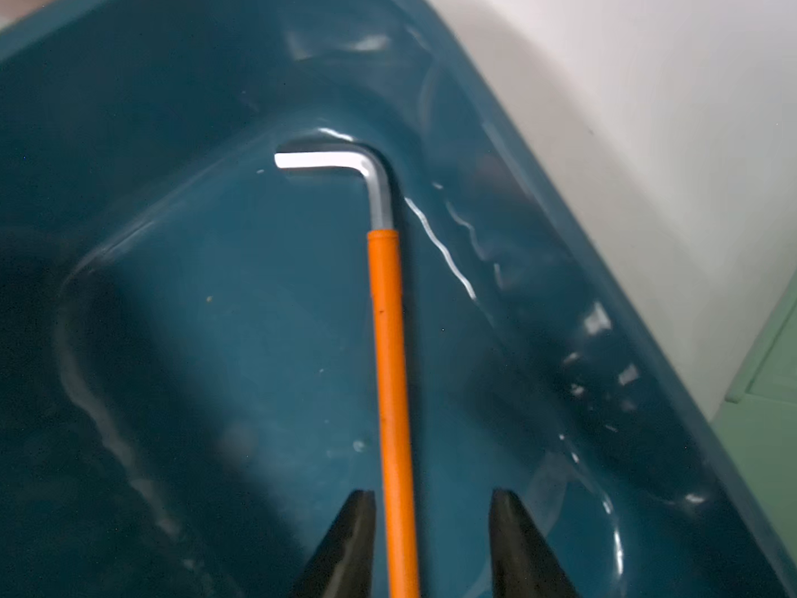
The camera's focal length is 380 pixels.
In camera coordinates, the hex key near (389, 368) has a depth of 5.4 inches.
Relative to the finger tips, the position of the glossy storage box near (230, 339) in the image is higher.
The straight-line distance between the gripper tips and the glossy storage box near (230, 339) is 3.6 inches.
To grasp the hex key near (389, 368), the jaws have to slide left.
